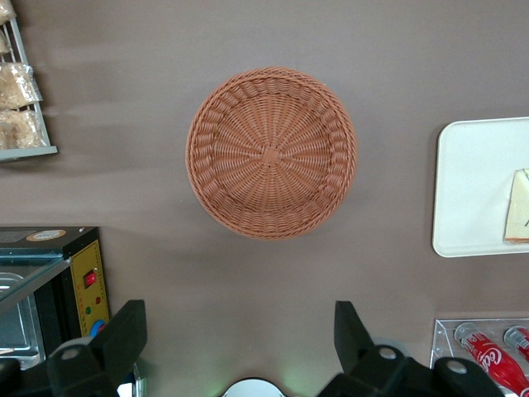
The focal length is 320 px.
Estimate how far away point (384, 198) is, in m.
0.620
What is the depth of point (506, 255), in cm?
64.7
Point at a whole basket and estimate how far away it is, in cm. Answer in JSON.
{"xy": [270, 150], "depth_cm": 58.4}
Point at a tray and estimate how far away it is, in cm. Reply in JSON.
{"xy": [482, 152], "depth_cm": 59.7}
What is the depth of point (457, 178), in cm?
60.9
